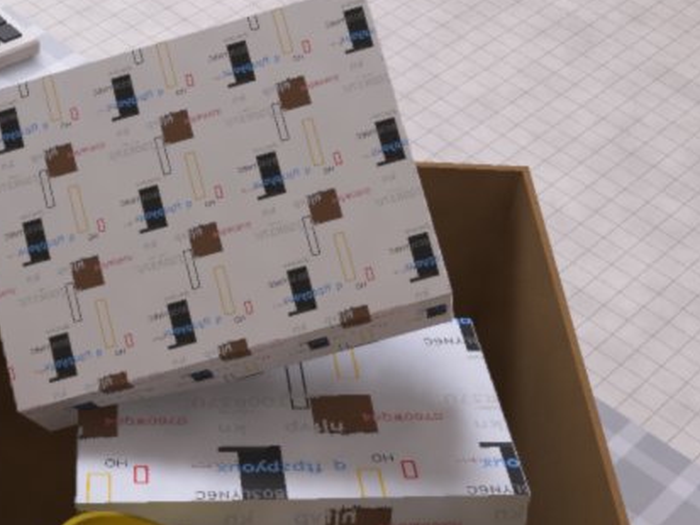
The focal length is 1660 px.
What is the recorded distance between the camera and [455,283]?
0.977 m

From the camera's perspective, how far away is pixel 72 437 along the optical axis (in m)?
0.951

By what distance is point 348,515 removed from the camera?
76.4 cm

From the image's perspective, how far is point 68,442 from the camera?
3.108 feet

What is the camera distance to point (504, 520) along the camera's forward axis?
2.547 feet

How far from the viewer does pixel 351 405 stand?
0.822 metres

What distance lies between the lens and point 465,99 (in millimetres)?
2384

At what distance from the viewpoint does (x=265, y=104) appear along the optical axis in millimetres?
800

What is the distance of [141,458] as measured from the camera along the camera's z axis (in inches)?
30.45
